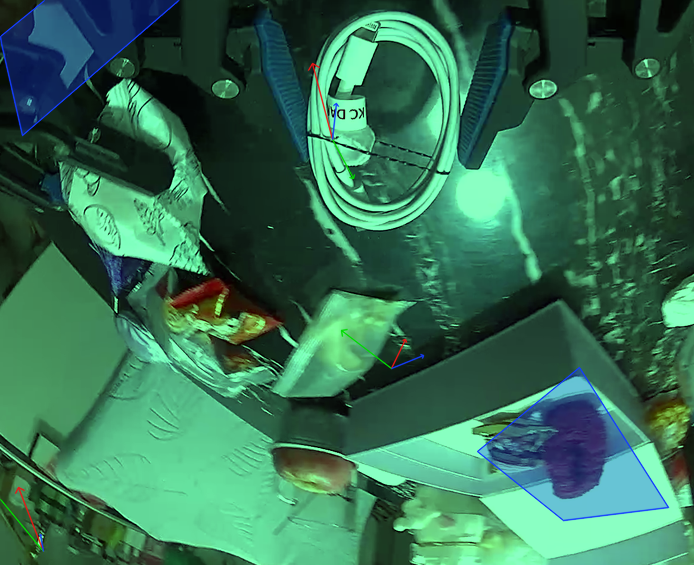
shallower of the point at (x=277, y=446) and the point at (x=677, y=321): The point at (x=677, y=321).
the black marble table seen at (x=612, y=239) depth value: 0.171 metres.
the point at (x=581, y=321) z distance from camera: 0.221 metres.
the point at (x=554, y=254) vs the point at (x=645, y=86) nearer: The point at (x=645, y=86).
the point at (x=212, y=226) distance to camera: 0.215 metres.
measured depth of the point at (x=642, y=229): 0.161 metres.
